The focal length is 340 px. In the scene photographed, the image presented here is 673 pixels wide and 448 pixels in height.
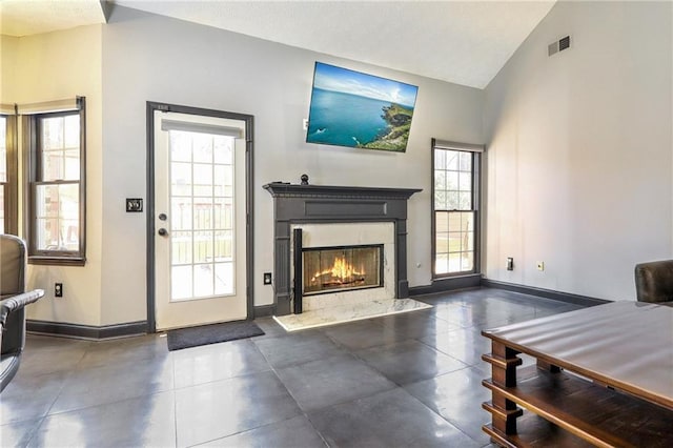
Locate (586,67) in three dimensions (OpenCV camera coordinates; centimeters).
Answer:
(293, -183, 396)

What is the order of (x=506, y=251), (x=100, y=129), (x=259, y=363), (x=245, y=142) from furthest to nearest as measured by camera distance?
1. (x=506, y=251)
2. (x=245, y=142)
3. (x=100, y=129)
4. (x=259, y=363)

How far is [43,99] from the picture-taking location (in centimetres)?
307

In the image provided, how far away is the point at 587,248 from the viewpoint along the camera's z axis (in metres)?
3.97

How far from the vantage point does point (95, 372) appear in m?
2.38

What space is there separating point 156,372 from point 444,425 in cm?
194

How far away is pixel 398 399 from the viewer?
203 cm

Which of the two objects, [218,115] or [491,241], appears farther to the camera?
[491,241]

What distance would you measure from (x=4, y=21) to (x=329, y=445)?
418 centimetres

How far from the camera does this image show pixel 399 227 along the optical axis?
4465mm

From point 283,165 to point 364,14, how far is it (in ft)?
6.06

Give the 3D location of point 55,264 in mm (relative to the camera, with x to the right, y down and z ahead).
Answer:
(-2582, 372, 3094)

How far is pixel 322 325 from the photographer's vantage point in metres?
3.40

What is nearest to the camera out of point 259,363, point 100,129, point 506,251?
point 259,363

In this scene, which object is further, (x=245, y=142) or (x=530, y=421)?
(x=245, y=142)

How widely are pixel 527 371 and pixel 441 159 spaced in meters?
3.68

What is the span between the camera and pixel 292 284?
3.79 meters

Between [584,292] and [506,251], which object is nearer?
[584,292]

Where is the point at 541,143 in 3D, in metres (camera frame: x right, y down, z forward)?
(2.70, -1.06, 4.45)

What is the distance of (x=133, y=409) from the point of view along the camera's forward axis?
6.30 feet

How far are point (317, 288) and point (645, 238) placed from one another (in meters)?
3.54

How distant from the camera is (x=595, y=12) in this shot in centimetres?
385

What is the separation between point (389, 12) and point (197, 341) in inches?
152
